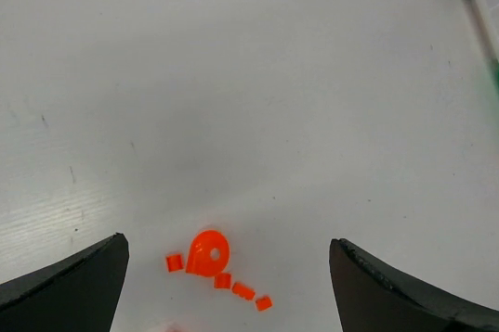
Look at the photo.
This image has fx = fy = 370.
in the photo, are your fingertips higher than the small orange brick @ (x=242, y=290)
Yes.
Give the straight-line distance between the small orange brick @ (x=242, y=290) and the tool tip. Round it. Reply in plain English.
Looks like 25 cm.
